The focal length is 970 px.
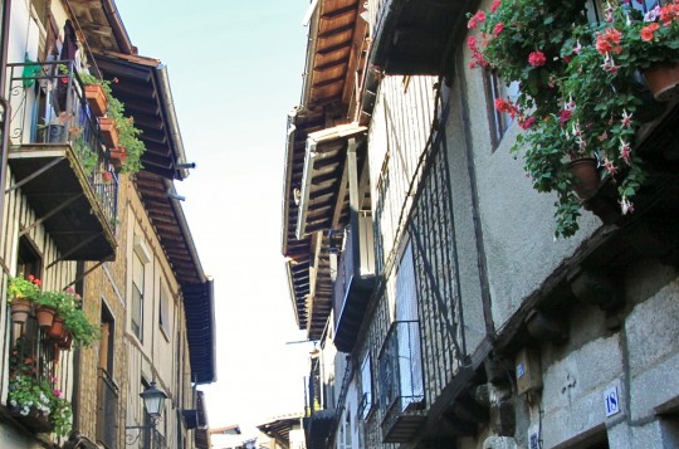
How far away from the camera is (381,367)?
10870 millimetres

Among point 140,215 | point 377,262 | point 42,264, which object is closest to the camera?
point 42,264

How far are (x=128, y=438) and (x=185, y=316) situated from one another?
25.9ft

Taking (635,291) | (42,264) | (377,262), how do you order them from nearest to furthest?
(635,291), (42,264), (377,262)

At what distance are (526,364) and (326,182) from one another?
9.62 m

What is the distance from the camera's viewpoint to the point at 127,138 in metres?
12.6

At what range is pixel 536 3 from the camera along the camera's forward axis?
518cm

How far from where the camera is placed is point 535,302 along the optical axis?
5998mm

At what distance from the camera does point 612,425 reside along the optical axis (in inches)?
210

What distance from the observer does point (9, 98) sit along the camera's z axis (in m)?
9.71

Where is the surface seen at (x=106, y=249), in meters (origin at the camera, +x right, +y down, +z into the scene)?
(-2.95, 0.32, 12.05)

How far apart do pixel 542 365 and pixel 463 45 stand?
9.27 feet

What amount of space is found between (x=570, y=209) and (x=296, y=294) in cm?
1807

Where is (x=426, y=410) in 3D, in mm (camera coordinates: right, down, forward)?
(827, 1775, 9254)

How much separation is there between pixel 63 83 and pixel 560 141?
818 cm

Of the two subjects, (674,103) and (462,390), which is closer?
(674,103)

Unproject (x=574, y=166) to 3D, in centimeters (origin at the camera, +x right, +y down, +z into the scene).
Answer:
(110, -27, 468)

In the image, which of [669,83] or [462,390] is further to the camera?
[462,390]

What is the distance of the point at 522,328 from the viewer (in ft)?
20.9

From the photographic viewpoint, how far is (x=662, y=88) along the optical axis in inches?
156

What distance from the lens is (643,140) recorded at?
413 centimetres

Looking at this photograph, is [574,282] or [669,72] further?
[574,282]

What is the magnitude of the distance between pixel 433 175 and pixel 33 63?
13.1 ft
